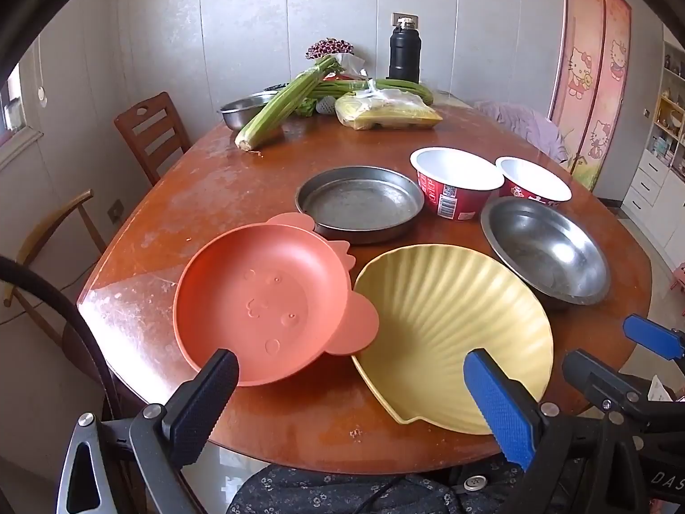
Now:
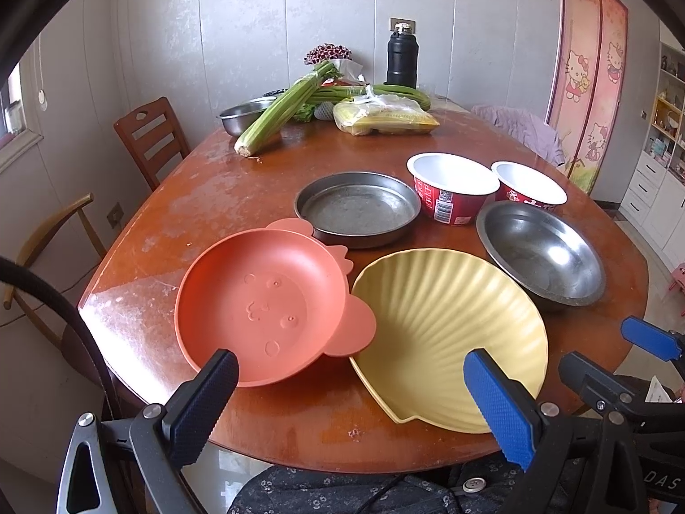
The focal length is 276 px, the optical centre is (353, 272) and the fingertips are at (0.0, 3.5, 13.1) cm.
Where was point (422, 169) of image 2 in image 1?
[426, 163]
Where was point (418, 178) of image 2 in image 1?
[421, 172]
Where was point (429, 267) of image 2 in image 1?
[433, 263]
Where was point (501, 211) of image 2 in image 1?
[505, 207]
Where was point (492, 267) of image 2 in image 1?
[497, 264]
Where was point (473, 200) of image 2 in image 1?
[477, 196]
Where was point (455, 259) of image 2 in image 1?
[459, 256]
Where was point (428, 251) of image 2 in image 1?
[432, 247]
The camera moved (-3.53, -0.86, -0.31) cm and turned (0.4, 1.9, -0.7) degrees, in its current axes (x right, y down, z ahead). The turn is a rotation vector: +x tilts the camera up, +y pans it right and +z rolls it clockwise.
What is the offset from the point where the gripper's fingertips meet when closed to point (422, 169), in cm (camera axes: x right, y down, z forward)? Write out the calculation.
Same point in image 1: (426, 163)
Lens distortion: too large to triangulate
Depth ≈ 31.5 cm
Right of the camera ≈ 8.6 cm
Down from the camera ≈ -12.7 cm
From the fingertips = (right, down, depth) - fingertips = (8.6, -12.7, 31.5) - (0.0, 3.5, 13.1) = (8.6, -16.2, 18.4) cm
Between the fingers? no
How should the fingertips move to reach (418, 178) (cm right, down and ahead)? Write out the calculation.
Same point in image 1: (421, 172)
Lens distortion: small
With the camera's turn undone = (421, 172) rotated by (-0.4, -1.9, 0.7) degrees = (412, 176)
Shift in x = 412 - 418 = -6 px, too small to triangulate
Depth ≈ 26.8 cm
Right of the camera ≈ 6.7 cm
Down from the camera ≈ -9.7 cm
From the fingertips = (right, down, depth) - fingertips = (6.7, -9.7, 26.8) - (0.0, 3.5, 13.1) = (6.7, -13.2, 13.7) cm
Between the fingers? no
